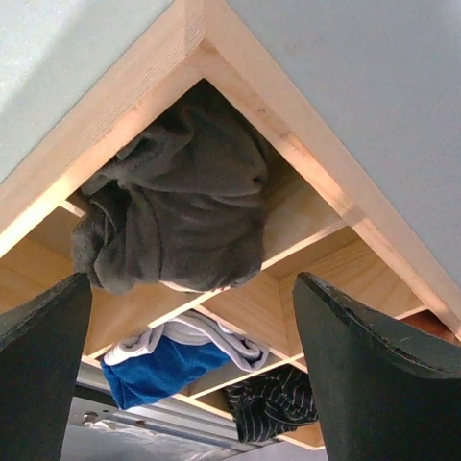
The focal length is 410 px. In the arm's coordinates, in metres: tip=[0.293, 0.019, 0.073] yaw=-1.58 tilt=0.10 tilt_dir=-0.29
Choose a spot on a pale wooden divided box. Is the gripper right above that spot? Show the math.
Pale wooden divided box: pixel (101, 126)
Spot straight below the gripper: (192, 279)
Error right in the picture ≈ -0.026 m
Error up in the picture ≈ 0.052 m
Picture right, in the arm's axes = (cos(yaw), sin(yaw)) = (cos(-1.58), sin(-1.58)) = (-0.009, -1.000)
Picture up, in the arm's axes = (-sin(yaw), cos(yaw)) = (1.000, -0.009)
Move = error right × picture right + error up × picture up = -0.026 × (-0.009, -1.000) + 0.052 × (1.000, -0.009) = (0.052, 0.026) m
New position = tip + move = (0.293, 0.019) + (0.052, 0.026) = (0.345, 0.045) m
Length of the move = √(0.052² + 0.026²) = 0.058 m
Lined up (within 0.02 m)? 0.058 ≥ 0.02, so no
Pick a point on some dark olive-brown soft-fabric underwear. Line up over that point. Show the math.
Dark olive-brown soft-fabric underwear: pixel (177, 206)
Spot straight below the gripper: (192, 279)
Error right in the picture ≈ -0.004 m
Error up in the picture ≈ 0.025 m
Picture right, in the arm's axes = (cos(yaw), sin(yaw)) = (cos(-1.58), sin(-1.58)) = (-0.009, -1.000)
Picture up, in the arm's axes = (-sin(yaw), cos(yaw)) = (1.000, -0.009)
Move = error right × picture right + error up × picture up = -0.004 × (-0.009, -1.000) + 0.025 × (1.000, -0.009) = (0.025, 0.004) m
New position = tip + move = (0.293, 0.019) + (0.025, 0.004) = (0.318, 0.023) m
Length of the move = √(0.025² + 0.004²) = 0.025 m
Lined up before the move (within 0.02 m)? 0.025 ≥ 0.02, so no
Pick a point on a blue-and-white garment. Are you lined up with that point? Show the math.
Blue-and-white garment: pixel (167, 360)
Spot straight below the gripper: (192, 279)
Error right in the picture ≈ -0.012 m
Error up in the picture ≈ -0.074 m
Picture right, in the arm's axes = (cos(yaw), sin(yaw)) = (cos(-1.58), sin(-1.58)) = (-0.009, -1.000)
Picture up, in the arm's axes = (-sin(yaw), cos(yaw)) = (1.000, -0.009)
Move = error right × picture right + error up × picture up = -0.012 × (-0.009, -1.000) + (-0.074) × (1.000, -0.009) = (-0.074, 0.013) m
New position = tip + move = (0.293, 0.019) + (-0.074, 0.013) = (0.219, 0.032) m
Length of the move = √((-0.074)² + 0.013²) = 0.075 m
Lined up (within 0.02 m)? 0.075 ≥ 0.02, so no
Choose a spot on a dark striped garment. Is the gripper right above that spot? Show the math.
Dark striped garment: pixel (273, 404)
Spot straight below the gripper: (192, 279)
Error right in the picture ≈ 0.050 m
Error up in the picture ≈ -0.140 m
Picture right, in the arm's axes = (cos(yaw), sin(yaw)) = (cos(-1.58), sin(-1.58)) = (-0.009, -1.000)
Picture up, in the arm's axes = (-sin(yaw), cos(yaw)) = (1.000, -0.009)
Move = error right × picture right + error up × picture up = 0.050 × (-0.009, -1.000) + (-0.140) × (1.000, -0.009) = (-0.140, -0.049) m
New position = tip + move = (0.293, 0.019) + (-0.140, -0.049) = (0.153, -0.030) m
Length of the move = √((-0.140)² + (-0.049)²) = 0.148 m
Lined up (within 0.02 m)? 0.148 ≥ 0.02, so no
